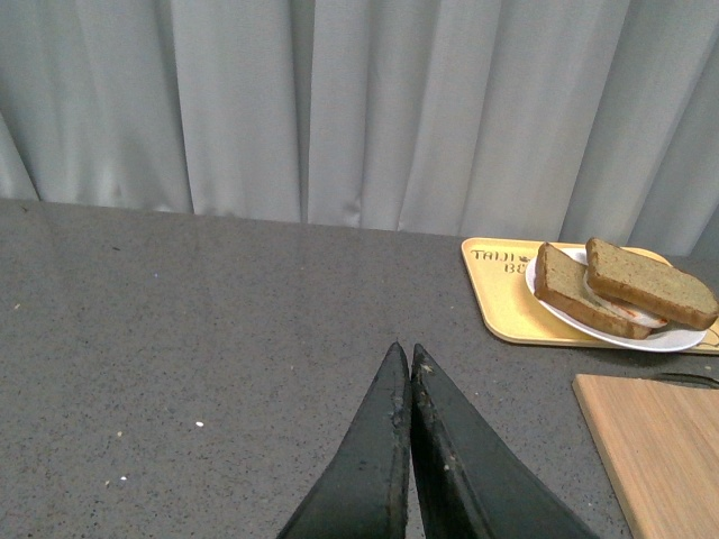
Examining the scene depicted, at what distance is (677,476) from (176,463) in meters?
0.41

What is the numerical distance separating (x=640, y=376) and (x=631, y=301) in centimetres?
8.1

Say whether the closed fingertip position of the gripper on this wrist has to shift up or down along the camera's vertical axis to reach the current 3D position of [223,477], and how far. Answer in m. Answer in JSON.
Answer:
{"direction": "down", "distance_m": 0.139}

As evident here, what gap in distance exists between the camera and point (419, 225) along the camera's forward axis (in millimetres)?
709

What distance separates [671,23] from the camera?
0.54 meters

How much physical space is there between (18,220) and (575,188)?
0.85 m

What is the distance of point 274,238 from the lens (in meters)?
0.68

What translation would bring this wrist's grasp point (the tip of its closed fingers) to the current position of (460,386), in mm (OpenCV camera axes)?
(90, 92, 344)

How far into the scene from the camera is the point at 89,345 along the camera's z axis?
1.523ft

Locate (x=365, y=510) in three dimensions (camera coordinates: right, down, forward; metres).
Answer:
(0.001, 0.030, 0.057)

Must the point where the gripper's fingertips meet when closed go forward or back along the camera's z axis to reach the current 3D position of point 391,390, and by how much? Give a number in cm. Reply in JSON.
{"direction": "back", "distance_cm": 2.1}

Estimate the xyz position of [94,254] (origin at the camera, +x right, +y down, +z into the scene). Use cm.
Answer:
(-36.3, -3.0, 61.3)

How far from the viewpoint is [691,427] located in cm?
40.8

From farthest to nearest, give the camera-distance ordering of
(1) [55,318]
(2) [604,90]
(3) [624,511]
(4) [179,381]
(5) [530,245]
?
1. (5) [530,245]
2. (2) [604,90]
3. (1) [55,318]
4. (4) [179,381]
5. (3) [624,511]

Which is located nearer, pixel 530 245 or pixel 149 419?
pixel 149 419

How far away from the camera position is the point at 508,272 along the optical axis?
634mm

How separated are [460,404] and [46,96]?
2.568 feet

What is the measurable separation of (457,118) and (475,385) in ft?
1.18

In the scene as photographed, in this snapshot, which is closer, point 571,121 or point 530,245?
point 571,121

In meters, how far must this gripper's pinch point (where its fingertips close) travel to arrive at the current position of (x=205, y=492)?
0.30

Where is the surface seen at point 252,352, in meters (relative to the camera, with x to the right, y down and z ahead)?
(-0.112, 0.080, 0.470)

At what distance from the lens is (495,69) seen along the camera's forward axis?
57.7 centimetres

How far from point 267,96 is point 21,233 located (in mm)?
414

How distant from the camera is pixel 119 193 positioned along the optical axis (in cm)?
71.6

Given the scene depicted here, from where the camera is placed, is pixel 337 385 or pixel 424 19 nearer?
pixel 337 385

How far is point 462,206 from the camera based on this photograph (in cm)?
68.5

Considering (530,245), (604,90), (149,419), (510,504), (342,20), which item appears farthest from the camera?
(530,245)
